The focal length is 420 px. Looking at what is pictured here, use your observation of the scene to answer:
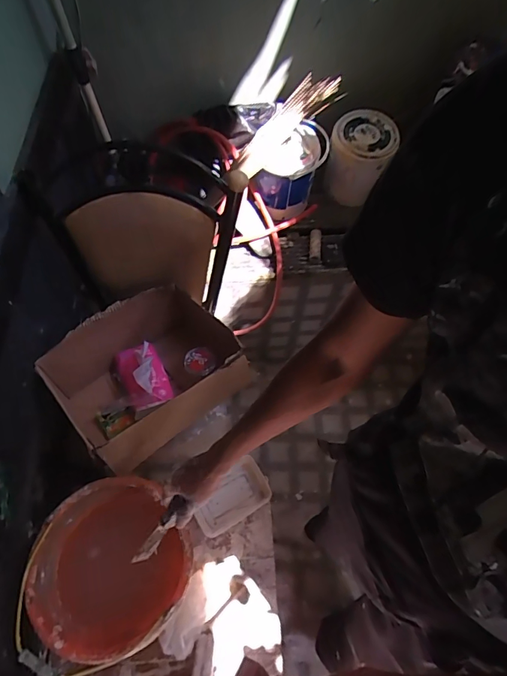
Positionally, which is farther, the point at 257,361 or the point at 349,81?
the point at 257,361

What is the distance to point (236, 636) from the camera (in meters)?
0.833

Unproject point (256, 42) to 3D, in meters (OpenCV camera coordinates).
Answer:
(0.008, -0.676, 0.953)

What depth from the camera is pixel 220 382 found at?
0.869 meters

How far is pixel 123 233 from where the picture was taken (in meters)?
0.865

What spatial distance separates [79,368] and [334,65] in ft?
3.166

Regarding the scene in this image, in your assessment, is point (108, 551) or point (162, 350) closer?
point (108, 551)

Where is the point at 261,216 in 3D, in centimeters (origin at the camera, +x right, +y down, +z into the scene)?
(2.3, -33.9, 116.5)

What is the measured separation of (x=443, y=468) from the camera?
0.376m

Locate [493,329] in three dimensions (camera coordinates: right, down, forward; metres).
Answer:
(0.161, -0.005, 0.280)

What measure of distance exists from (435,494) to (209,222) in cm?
66.5

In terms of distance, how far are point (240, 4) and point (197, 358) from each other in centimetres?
71.1

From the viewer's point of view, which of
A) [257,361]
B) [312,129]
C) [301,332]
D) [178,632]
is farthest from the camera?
[257,361]

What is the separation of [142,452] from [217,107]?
905mm

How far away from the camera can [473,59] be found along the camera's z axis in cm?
93.0

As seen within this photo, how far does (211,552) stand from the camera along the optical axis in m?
0.906

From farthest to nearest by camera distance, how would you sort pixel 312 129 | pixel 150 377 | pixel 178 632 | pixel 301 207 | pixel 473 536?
pixel 301 207 → pixel 312 129 → pixel 150 377 → pixel 178 632 → pixel 473 536

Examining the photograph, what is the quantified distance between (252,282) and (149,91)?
527mm

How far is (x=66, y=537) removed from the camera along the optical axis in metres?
0.774

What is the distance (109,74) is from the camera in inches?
36.58

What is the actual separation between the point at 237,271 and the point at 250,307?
5.81 inches

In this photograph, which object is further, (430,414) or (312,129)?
(312,129)

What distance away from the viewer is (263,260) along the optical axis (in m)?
1.157
